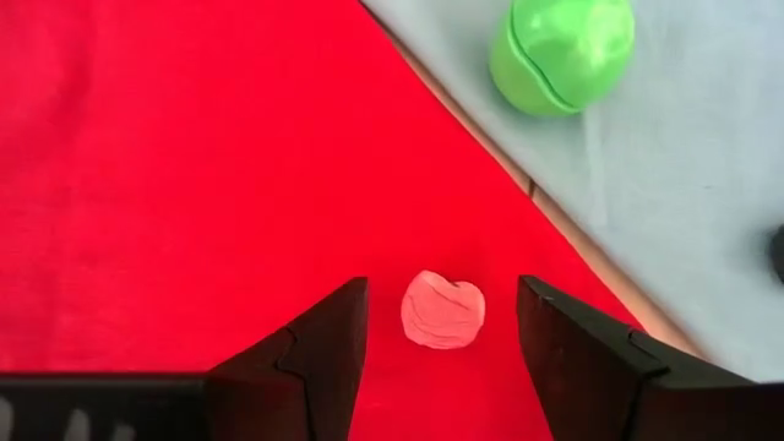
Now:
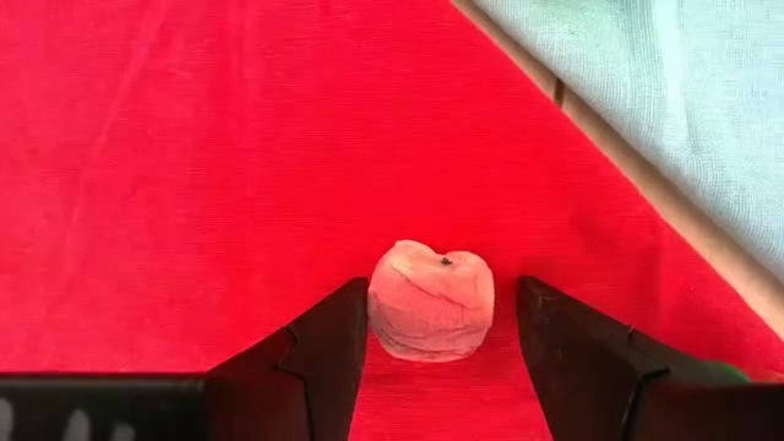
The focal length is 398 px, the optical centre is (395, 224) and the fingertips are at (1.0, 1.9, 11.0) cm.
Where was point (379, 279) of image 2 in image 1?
[414, 287]
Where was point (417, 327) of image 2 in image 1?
[436, 319]
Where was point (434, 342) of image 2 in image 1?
[446, 330]
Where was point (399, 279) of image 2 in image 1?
[428, 288]
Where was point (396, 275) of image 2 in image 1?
[426, 285]
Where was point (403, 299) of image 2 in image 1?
[429, 300]
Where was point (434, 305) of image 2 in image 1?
[449, 306]
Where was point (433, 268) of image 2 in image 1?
[449, 285]
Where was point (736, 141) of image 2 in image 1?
[636, 225]
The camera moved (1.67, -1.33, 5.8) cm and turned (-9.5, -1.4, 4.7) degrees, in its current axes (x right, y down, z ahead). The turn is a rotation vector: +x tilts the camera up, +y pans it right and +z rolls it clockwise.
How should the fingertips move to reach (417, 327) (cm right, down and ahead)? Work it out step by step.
Match in image 1: (436, 319)
Lens distortion: small
With the camera's turn undone = (436, 319) rotated by (9.5, 1.4, -4.7) degrees = (450, 248)
Parallax in y = 248 − 327 = -79 px
Pixels from centre = 248 − 224 = 24 px
Depth = (focal length × move down − pixels from centre × move ahead) ÷ parallax = (398 × (-1.33) − 24 × 5.8) ÷ (-79) = (-529.34 − 139.2) ÷ (-79) = -668.54 ÷ (-79) = 8.5 cm
Right of the camera = (x − centre x) × depth ÷ focal length = (417 − 395) × 8.5 ÷ 398 = 0.5 cm
Down from the camera = (y − centre y) × depth ÷ focal length = (327 − 224) × 8.5 ÷ 398 = 2.2 cm
From the fingertips = (right, down, depth) − fingertips = (0.5, 2.2, 8.5) − (1.0, 1.9, 11.0) = (-0.5, 0.3, -2.5) cm
Between the fingers? yes
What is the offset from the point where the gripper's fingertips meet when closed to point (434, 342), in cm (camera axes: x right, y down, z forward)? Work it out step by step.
Match in image 1: (446, 330)
Lens distortion: small
With the camera's turn undone = (446, 330) rotated by (9.5, 1.4, -4.7) degrees = (460, 257)
Parallax in y = 257 − 342 = -85 px
Pixels from centre = 257 − 224 = 33 px
Depth = (focal length × move down − pixels from centre × move ahead) ÷ parallax = (398 × (-1.33) − 33 × 5.8) ÷ (-85) = (-529.34 − 191.4) ÷ (-85) = -720.74 ÷ (-85) = 8.5 cm
Right of the camera = (x − centre x) × depth ÷ focal length = (434 − 395) × 8.5 ÷ 398 = 0.8 cm
Down from the camera = (y − centre y) × depth ÷ focal length = (342 − 224) × 8.5 ÷ 398 = 2.5 cm
From the fingertips = (right, down, depth) − fingertips = (0.8, 2.5, 8.5) − (1.0, 1.9, 11.0) = (-0.2, 0.6, -2.5) cm
Between the fingers? maybe
